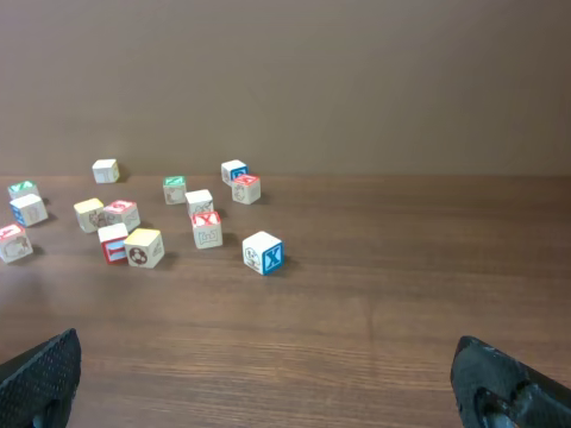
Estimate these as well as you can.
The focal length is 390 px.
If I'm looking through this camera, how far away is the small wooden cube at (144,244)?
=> 41.2 centimetres
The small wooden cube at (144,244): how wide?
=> 3.7 centimetres
